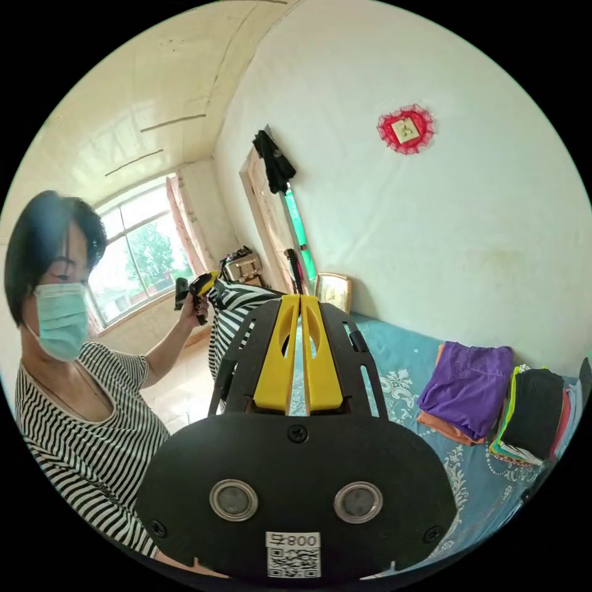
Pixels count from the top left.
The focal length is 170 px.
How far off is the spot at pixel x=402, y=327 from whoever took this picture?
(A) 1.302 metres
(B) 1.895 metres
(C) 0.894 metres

C

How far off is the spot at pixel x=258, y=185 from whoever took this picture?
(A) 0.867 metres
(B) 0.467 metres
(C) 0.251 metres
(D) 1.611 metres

D

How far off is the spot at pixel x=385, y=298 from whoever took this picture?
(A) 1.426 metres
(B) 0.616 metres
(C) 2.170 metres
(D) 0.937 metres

D

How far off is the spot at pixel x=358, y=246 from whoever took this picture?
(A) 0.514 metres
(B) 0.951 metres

B

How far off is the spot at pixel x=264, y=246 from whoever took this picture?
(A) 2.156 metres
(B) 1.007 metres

A

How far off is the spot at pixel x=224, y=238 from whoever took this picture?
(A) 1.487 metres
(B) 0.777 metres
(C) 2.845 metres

C

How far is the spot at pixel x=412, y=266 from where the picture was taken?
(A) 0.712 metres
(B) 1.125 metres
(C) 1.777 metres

A

